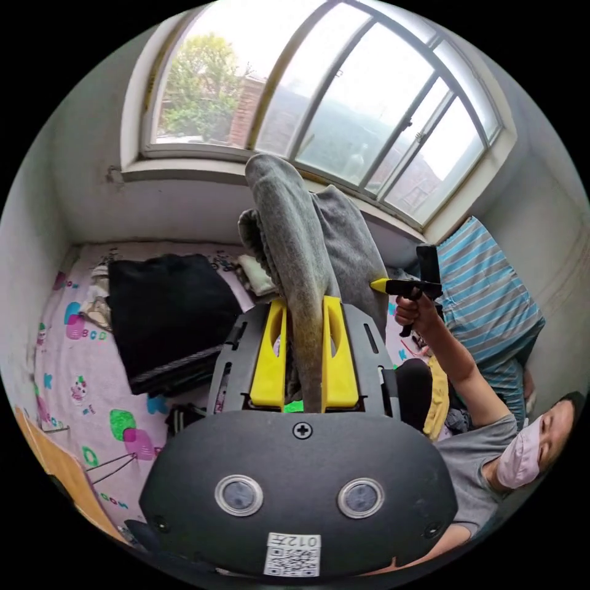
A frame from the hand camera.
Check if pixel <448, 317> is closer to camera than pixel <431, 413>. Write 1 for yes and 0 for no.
0
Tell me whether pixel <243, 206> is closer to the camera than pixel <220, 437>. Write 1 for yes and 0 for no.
0
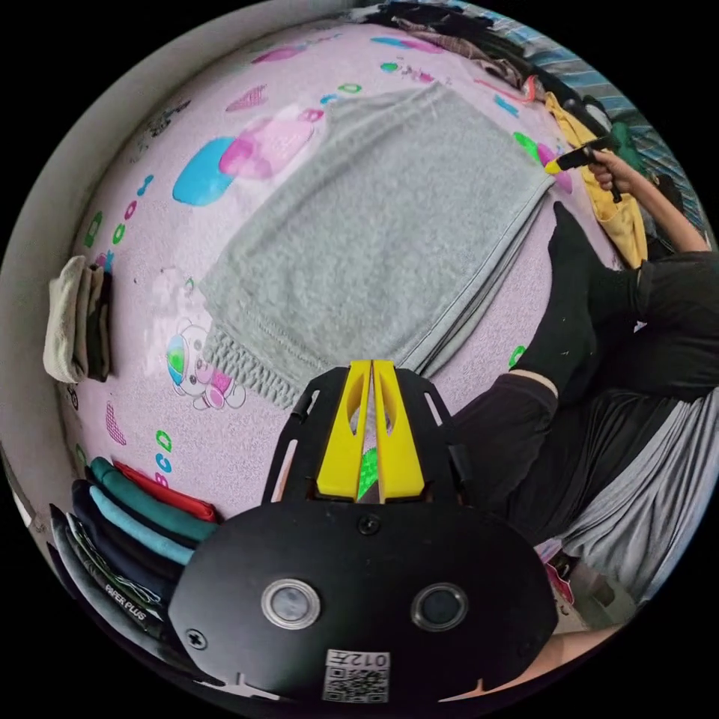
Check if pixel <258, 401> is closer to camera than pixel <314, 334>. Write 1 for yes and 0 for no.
0
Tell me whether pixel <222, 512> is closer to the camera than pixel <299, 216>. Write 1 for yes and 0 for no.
0
